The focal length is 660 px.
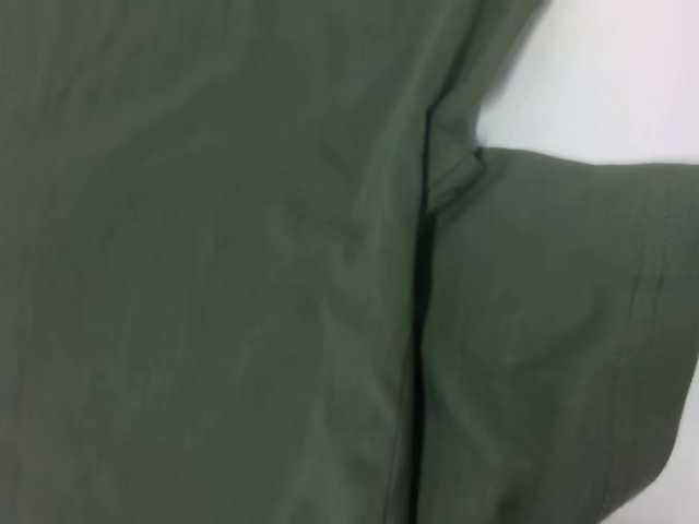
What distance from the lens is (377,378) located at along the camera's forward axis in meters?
0.227

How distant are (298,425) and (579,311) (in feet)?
0.339

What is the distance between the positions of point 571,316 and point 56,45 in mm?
286

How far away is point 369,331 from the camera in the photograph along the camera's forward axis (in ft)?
0.760

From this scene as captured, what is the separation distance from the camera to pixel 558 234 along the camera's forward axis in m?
0.218

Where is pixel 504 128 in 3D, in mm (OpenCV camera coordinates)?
(52, -48, 234)

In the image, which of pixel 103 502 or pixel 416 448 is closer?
pixel 416 448

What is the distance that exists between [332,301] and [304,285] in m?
0.014

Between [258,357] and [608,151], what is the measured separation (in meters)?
0.143

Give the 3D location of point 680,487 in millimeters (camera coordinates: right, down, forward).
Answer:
(93, 64, 191)

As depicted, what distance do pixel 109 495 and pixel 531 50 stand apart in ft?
0.755

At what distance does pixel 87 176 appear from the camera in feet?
1.008

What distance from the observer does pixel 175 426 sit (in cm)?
25.5

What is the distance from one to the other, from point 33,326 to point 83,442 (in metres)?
0.062

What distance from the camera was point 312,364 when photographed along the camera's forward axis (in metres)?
0.238

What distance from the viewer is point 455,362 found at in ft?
0.724

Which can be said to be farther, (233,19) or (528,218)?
(233,19)

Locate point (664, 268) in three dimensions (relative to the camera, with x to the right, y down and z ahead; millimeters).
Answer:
(93, 1, 202)

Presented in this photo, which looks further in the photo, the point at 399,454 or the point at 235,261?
the point at 235,261

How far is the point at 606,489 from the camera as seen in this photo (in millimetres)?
198

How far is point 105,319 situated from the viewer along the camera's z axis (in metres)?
0.282
